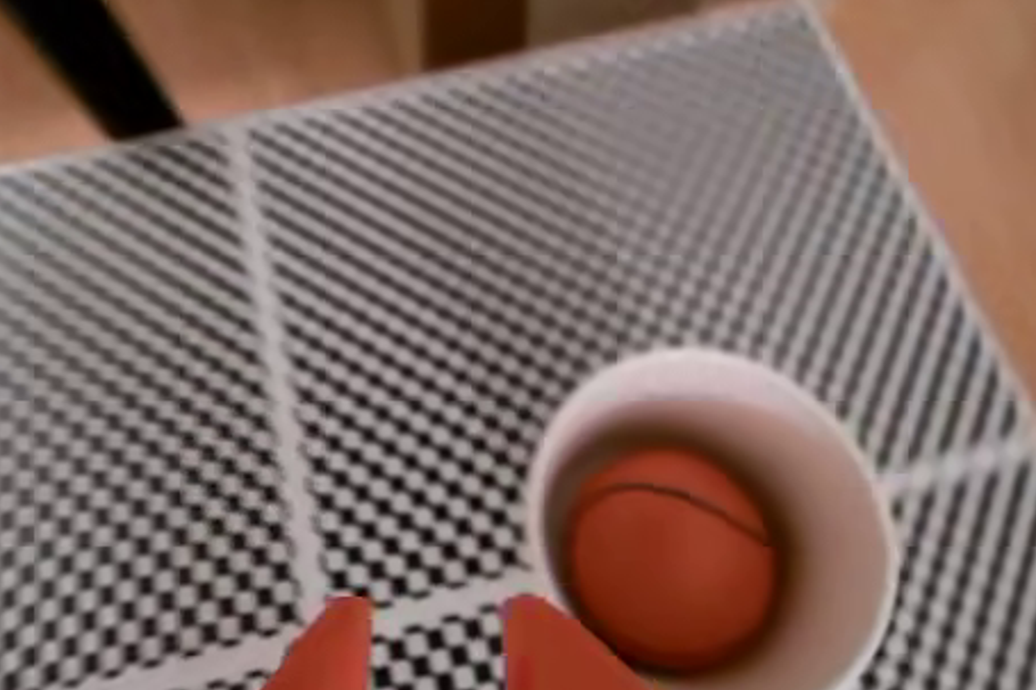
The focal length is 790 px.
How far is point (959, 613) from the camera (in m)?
0.275
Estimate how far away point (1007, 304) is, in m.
0.320
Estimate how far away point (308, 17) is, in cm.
95.9
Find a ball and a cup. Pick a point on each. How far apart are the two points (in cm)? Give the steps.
Ball: at (670, 565), depth ≈ 22.0 cm
Cup: at (711, 401), depth ≈ 22.6 cm
Gap in the image plane ≈ 4.6 cm
Depth gap = 22.6 - 22.0 = 0.6 cm
Distance = √(gap in the image plane² + depth gap²) = √(4.6² + 0.6²) = 4.6 cm
